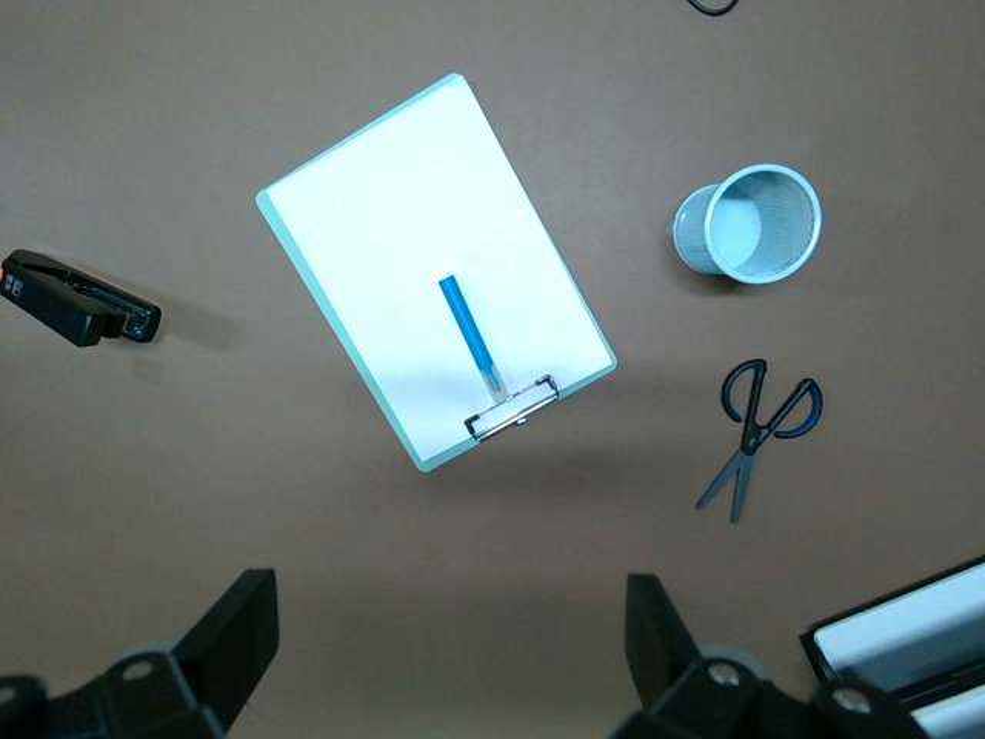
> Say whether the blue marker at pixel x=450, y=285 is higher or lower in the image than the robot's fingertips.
higher
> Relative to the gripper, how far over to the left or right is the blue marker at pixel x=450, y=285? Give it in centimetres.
left by 2.8 centimetres
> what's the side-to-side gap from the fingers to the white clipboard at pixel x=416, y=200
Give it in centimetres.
left by 5.9 centimetres
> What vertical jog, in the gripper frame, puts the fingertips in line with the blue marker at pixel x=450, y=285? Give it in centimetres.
up by 9.4 centimetres
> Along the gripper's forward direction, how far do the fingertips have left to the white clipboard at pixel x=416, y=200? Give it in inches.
16.2 inches
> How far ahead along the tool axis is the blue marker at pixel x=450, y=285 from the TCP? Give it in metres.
0.401 metres
